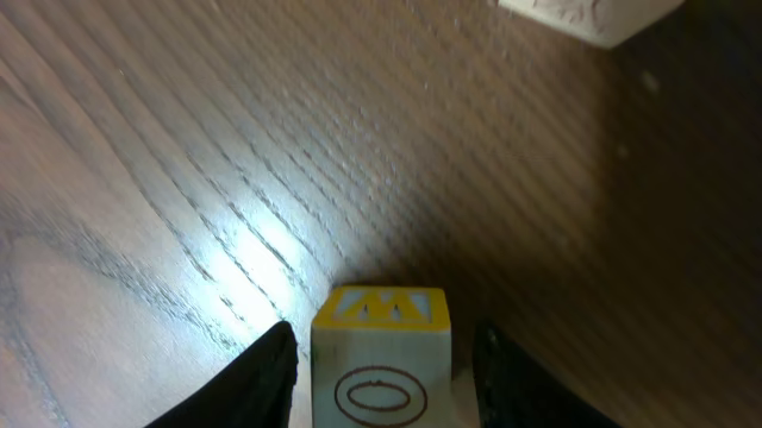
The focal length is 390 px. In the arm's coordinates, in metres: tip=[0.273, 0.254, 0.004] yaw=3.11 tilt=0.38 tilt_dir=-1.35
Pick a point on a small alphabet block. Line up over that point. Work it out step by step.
Small alphabet block: at (382, 360)
Spot straight below the gripper: (376, 353)
Error right in the picture ≈ 0.003 m
Error up in the picture ≈ 0.005 m
Picture right, in the arm's axes = (cos(yaw), sin(yaw)) = (cos(3.11), sin(3.11)) = (-1.000, 0.032)
Picture up, in the arm's axes = (-sin(yaw), cos(yaw)) = (-0.032, -1.000)
Move = error right × picture right + error up × picture up = 0.003 × (-1.000, 0.032) + 0.005 × (-0.032, -1.000) = (-0.003, -0.005) m
Target = tip + move = (0.273, 0.254) + (-0.003, -0.005) = (0.270, 0.249) m
Length of the move = √((-0.003)² + (-0.005)²) = 0.006 m
Already lined up (within 0.02 m)? 0.006 < 0.02, so yes
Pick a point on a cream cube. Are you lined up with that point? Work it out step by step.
Cream cube: at (604, 21)
Spot straight below the gripper: (376, 353)
Error right in the picture ≈ 0.055 m
Error up in the picture ≈ 0.083 m
Picture right, in the arm's axes = (cos(yaw), sin(yaw)) = (cos(3.11), sin(3.11)) = (-1.000, 0.032)
Picture up, in the arm's axes = (-sin(yaw), cos(yaw)) = (-0.032, -1.000)
Move = error right × picture right + error up × picture up = 0.055 × (-1.000, 0.032) + 0.083 × (-0.032, -1.000) = (-0.058, -0.081) m
Target = tip + move = (0.273, 0.254) + (-0.058, -0.081) = (0.215, 0.173) m
Length of the move = √((-0.058)² + (-0.081)²) = 0.100 m
Lined up (within 0.02 m)? 0.100 ≥ 0.02, so no
